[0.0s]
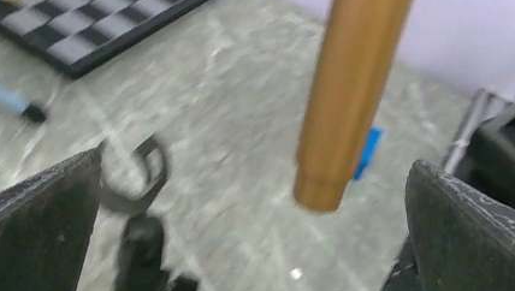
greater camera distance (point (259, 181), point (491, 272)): Point (259, 181)
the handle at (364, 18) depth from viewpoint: 20.7 cm
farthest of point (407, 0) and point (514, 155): Point (514, 155)
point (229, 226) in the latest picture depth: 49.8 cm
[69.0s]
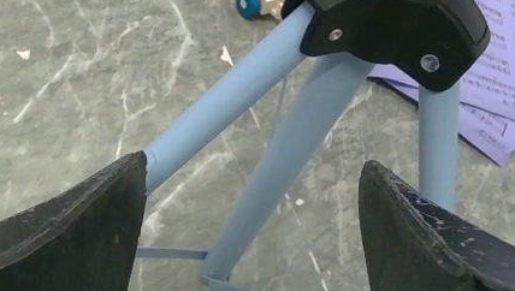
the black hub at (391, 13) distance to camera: 14.7 cm
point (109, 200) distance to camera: 11.6 cm
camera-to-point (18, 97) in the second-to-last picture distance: 49.7 cm
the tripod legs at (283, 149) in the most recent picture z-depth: 22.4 cm
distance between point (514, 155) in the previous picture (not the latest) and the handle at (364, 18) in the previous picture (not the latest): 32.2 cm
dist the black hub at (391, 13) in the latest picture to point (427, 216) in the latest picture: 7.1 cm
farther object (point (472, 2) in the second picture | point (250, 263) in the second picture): Point (250, 263) in the second picture
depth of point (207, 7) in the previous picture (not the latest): 75.6 cm
